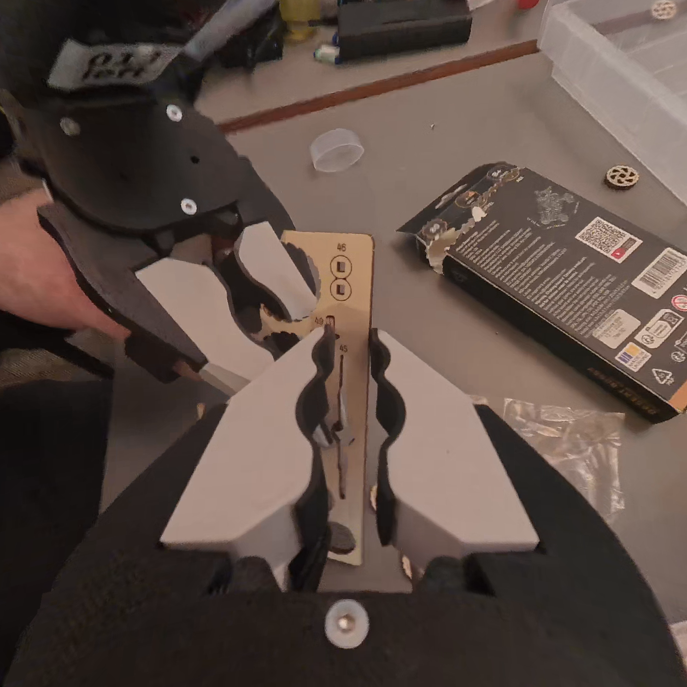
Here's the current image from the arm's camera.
- depth reading for the surface at x=617, y=413: 198 mm
- measured depth of the surface at x=260, y=23: 423 mm
- deeper object, the surface at x=367, y=323 vs the surface at x=94, y=518: the surface at x=94, y=518
- depth to the surface at x=459, y=71: 390 mm
- the surface at x=561, y=114 depth estimate: 329 mm
- the surface at x=533, y=123 range from camera: 330 mm
